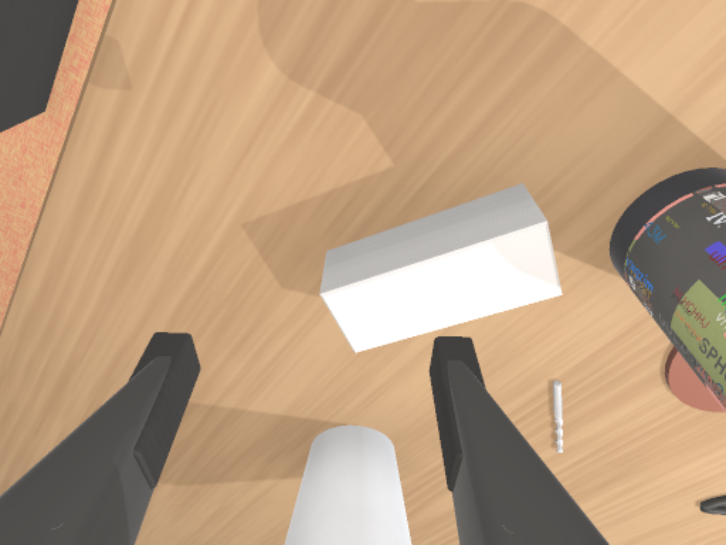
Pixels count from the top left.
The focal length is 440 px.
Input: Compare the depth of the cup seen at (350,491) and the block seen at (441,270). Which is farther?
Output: the cup
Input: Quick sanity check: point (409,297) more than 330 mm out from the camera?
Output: no
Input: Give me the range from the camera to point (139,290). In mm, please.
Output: 220 mm
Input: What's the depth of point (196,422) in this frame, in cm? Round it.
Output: 28 cm
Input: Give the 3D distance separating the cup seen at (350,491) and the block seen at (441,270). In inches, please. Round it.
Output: 6 in
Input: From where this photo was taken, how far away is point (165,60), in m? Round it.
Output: 0.16 m
